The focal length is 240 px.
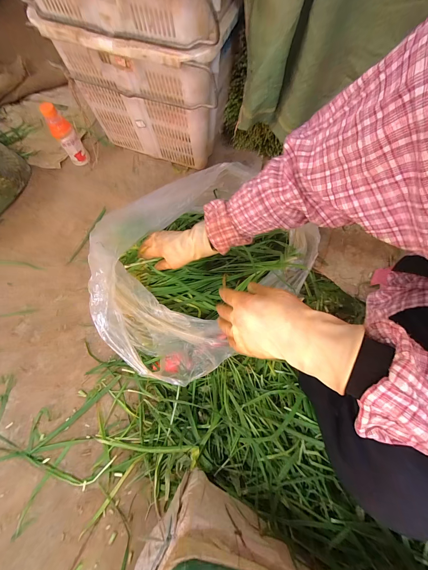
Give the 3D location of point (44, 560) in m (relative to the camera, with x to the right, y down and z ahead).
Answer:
(-0.373, 0.607, 0.520)

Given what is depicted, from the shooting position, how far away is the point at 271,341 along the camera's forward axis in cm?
25.9

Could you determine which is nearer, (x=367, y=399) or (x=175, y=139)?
(x=367, y=399)

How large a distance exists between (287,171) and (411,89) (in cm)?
14.9

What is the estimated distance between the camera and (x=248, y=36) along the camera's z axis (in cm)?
52.8

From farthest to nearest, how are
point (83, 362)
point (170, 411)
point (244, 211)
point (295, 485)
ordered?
point (83, 362), point (170, 411), point (295, 485), point (244, 211)

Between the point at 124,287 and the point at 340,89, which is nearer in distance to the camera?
the point at 124,287

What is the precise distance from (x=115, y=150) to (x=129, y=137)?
0.112 meters

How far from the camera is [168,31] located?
0.477 m

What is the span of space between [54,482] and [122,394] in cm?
23.6

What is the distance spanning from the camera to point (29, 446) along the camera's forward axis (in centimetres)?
58.6

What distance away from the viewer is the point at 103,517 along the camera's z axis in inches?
21.42

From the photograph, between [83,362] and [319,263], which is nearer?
[83,362]

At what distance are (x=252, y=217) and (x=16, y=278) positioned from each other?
2.500 ft

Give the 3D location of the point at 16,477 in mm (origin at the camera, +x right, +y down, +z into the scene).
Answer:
(-477, 464, 570)

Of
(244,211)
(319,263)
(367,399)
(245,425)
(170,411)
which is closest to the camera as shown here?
(367,399)

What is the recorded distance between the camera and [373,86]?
198mm

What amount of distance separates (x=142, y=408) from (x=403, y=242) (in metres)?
0.635

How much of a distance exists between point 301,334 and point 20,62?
135.4 cm

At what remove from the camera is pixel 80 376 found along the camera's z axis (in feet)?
2.109

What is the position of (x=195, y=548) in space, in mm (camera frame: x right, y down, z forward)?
(-27, 398, 356)

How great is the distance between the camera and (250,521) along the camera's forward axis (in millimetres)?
422

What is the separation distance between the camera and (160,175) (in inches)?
32.64
